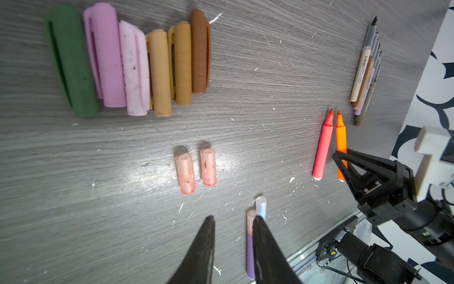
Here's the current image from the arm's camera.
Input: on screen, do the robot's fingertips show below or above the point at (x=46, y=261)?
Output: above
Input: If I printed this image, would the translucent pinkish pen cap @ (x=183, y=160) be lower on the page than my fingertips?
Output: no
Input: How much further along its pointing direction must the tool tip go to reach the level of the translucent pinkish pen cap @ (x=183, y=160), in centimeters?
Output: 5.7
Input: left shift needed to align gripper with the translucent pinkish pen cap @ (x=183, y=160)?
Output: yes
